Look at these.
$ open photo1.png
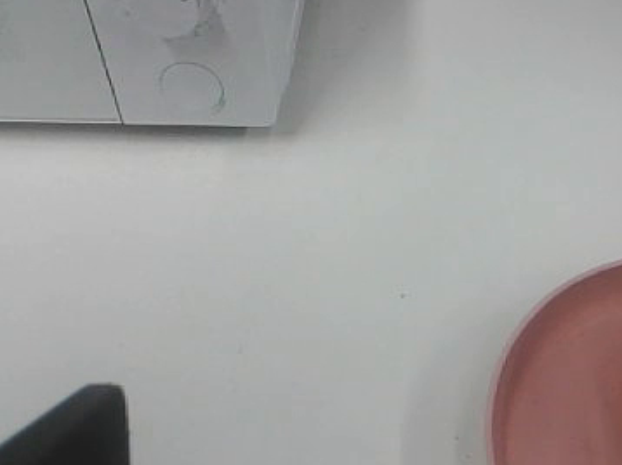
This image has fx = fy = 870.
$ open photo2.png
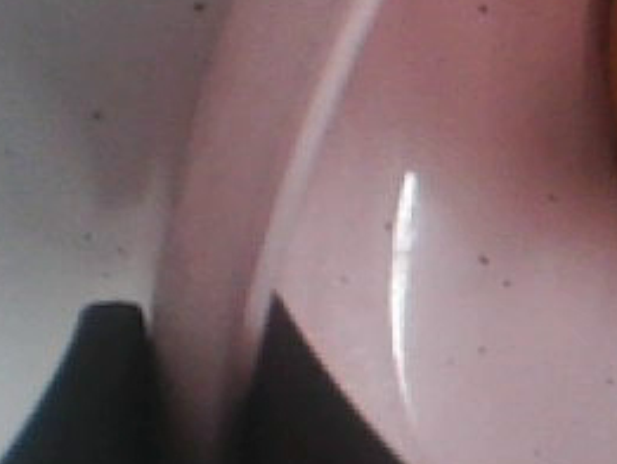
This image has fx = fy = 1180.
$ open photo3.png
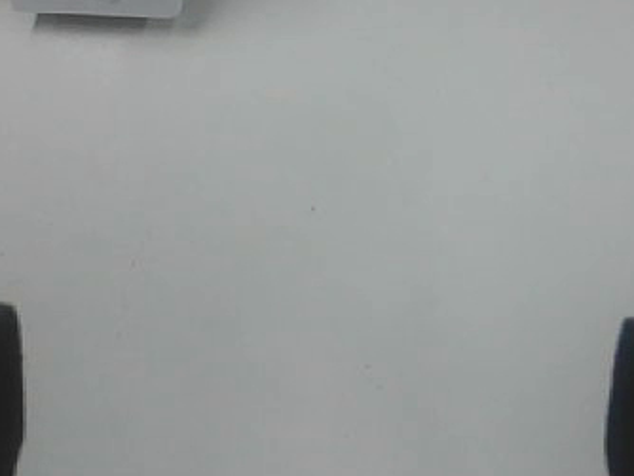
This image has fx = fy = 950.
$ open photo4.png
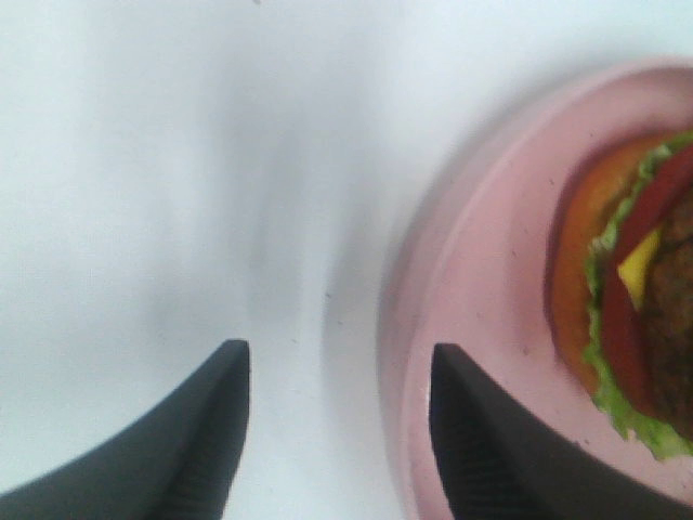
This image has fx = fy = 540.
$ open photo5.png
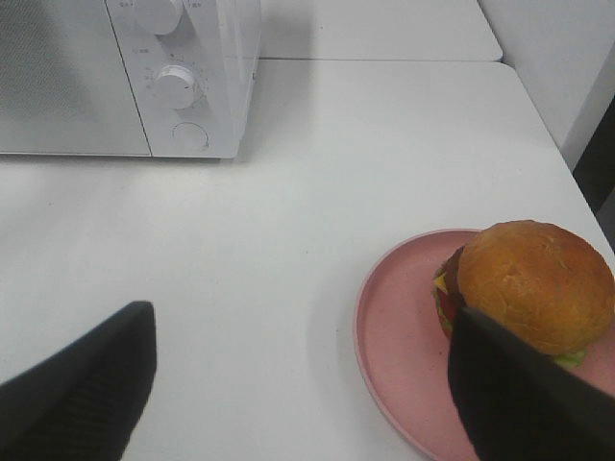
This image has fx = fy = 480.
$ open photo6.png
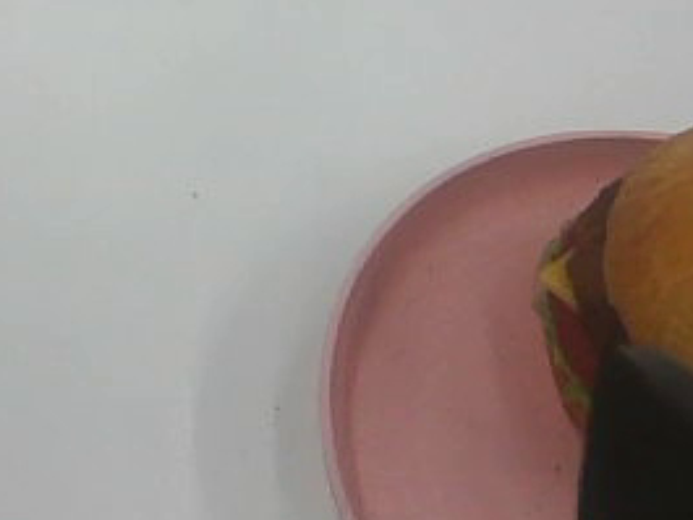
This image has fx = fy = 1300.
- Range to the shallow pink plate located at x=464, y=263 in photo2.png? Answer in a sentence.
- That's 14.6 centimetres.
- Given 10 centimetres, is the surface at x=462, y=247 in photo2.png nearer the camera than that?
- no
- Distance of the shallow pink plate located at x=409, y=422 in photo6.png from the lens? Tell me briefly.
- Around 38.1 centimetres.
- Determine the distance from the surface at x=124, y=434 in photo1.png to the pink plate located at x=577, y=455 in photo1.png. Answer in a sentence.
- It's about 28.1 centimetres.
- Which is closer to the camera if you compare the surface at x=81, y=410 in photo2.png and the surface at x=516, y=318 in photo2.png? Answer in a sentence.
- Pretty sure it's the surface at x=81, y=410 in photo2.png.
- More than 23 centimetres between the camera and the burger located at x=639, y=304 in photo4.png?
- no
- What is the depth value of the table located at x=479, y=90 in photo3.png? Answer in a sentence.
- The depth is 50.0 centimetres.
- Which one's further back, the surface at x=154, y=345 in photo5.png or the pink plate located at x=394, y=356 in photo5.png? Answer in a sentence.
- The more distant is the pink plate located at x=394, y=356 in photo5.png.
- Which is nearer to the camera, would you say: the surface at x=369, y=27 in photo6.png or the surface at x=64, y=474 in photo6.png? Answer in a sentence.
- The closer one is the surface at x=64, y=474 in photo6.png.
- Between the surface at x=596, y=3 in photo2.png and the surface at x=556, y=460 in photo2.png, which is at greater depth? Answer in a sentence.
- The surface at x=556, y=460 in photo2.png lies farther out.
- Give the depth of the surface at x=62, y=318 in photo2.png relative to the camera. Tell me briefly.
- 14.8 centimetres, roughly.
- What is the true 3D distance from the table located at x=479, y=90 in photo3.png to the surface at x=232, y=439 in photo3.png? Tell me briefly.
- Roughly 23.0 centimetres in a straight line.
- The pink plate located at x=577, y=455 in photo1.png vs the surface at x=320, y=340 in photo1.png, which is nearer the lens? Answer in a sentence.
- The pink plate located at x=577, y=455 in photo1.png is closer to the camera.
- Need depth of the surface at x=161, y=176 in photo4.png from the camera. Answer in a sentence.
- It's 14.5 centimetres away.
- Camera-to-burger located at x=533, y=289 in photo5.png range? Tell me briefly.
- 30.2 centimetres or so.
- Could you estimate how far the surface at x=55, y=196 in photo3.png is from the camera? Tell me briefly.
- About 45.2 centimetres.
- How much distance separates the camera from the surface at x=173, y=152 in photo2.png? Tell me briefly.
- Maybe 14.4 centimetres.
